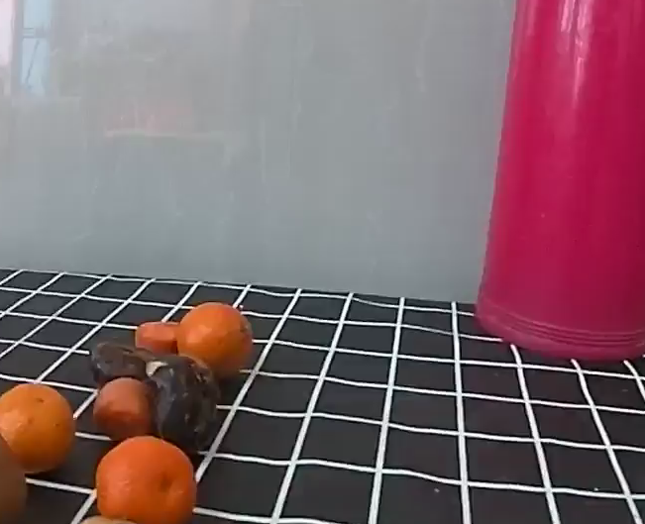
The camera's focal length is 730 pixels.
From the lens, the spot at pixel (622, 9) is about 42.1 centimetres away.
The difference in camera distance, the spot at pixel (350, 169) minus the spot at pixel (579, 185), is 13.1 centimetres.
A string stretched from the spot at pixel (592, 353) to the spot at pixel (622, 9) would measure 22.9 centimetres.
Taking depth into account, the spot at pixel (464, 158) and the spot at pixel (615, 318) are 18.1 centimetres apart.
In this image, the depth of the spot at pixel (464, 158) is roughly 57.3 centimetres.
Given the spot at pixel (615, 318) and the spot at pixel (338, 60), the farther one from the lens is the spot at pixel (338, 60).
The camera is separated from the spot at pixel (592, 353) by 46.6 centimetres.
